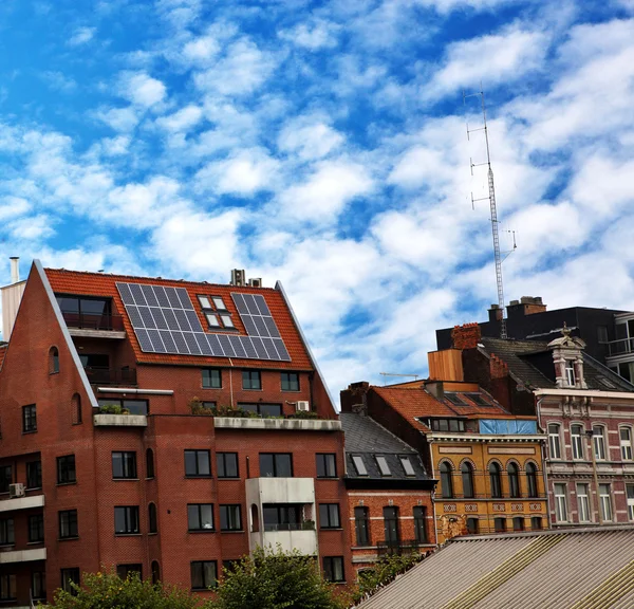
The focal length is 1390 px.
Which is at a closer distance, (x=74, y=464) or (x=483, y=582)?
(x=483, y=582)

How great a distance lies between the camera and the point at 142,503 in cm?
7825

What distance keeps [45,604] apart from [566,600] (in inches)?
1783

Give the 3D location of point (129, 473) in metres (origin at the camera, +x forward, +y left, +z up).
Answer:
(78.38, 10.58, -9.51)

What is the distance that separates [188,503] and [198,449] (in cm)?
310

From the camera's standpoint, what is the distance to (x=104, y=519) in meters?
76.6

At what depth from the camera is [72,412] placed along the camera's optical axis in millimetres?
78938

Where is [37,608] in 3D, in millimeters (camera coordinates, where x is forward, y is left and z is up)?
(68562, 13795, -14994)

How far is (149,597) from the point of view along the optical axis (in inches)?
2581

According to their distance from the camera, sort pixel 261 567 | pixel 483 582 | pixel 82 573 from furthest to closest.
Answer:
pixel 82 573, pixel 261 567, pixel 483 582

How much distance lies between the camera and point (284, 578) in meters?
61.7

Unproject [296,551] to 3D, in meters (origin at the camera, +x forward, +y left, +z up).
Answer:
(68.75, 1.02, -12.21)

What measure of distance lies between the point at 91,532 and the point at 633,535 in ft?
135

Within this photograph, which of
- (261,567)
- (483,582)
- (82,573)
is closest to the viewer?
(483,582)

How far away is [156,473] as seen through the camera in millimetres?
77438

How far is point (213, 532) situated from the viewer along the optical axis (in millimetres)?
79062

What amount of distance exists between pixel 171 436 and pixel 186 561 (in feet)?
23.1

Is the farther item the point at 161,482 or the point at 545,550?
the point at 161,482

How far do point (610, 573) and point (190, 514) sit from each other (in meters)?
41.7

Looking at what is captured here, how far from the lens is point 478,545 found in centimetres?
4841

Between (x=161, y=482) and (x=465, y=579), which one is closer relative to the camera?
(x=465, y=579)

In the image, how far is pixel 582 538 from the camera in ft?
144

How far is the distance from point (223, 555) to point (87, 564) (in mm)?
7870
